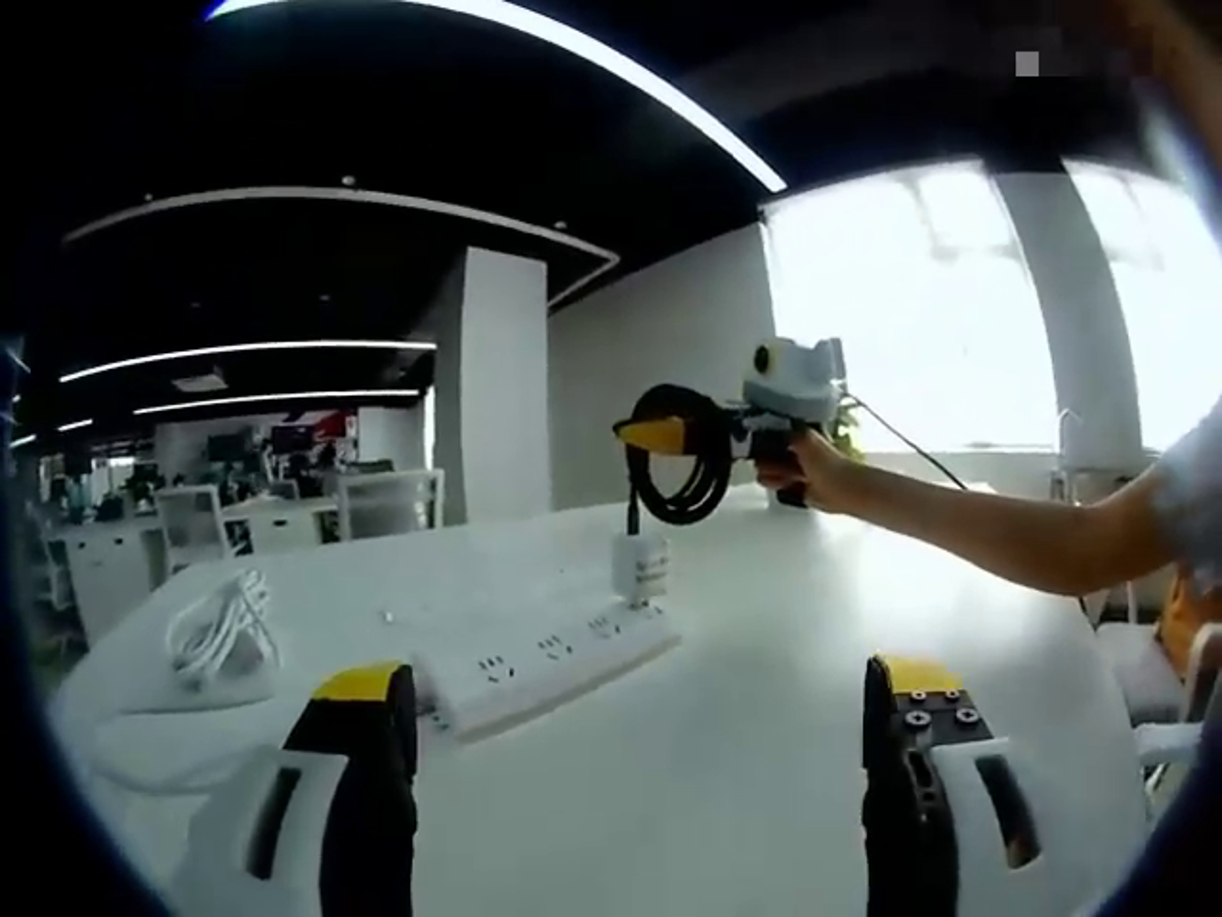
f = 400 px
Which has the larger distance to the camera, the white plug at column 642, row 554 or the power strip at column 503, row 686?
Out of the white plug at column 642, row 554 and the power strip at column 503, row 686, the one further from the camera is the white plug.
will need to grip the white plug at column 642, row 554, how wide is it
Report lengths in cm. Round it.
The true width of the white plug at column 642, row 554 is 4 centimeters.
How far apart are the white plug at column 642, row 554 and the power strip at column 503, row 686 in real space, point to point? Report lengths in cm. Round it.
In the real scene, the white plug at column 642, row 554 and the power strip at column 503, row 686 are separated by 14 centimeters, point to point.
